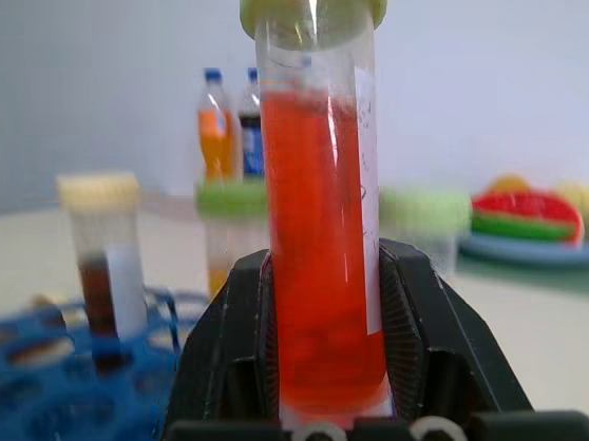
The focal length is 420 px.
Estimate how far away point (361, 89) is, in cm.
8.5
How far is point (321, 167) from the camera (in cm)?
8.5
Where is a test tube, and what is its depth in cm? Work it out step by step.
Pixel: (100, 203)
Edges: (97, 175), (107, 336)
Apparent size = √((107 - 97)² + (336 - 175)²) = 161 px
Real size ≈ 7.8 cm
Distance = focal length × real size / apparent size = 420 × 7.8 / 161 = 20.3 cm
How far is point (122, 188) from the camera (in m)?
0.192
